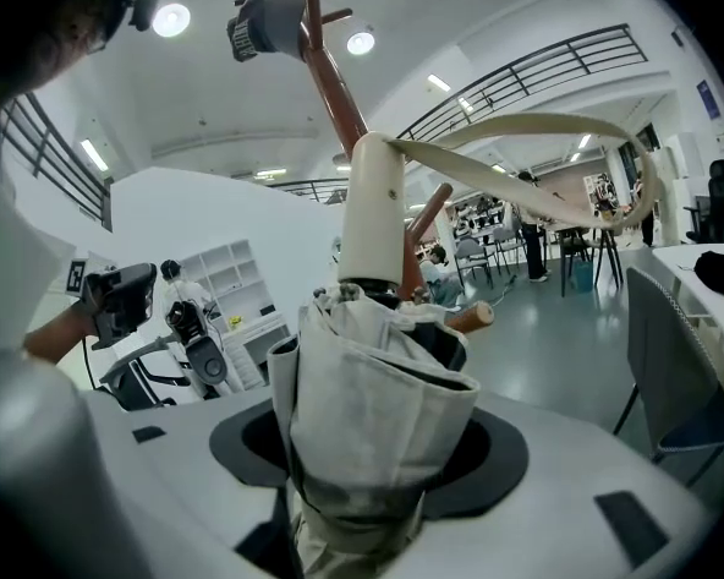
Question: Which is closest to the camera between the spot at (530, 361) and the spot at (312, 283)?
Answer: spot at (530, 361)

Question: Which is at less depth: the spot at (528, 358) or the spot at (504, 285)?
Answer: spot at (528, 358)

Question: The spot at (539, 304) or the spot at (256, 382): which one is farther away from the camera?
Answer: spot at (256, 382)

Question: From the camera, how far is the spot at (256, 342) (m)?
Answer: 2.39

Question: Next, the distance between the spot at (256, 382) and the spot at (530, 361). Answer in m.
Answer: 2.71

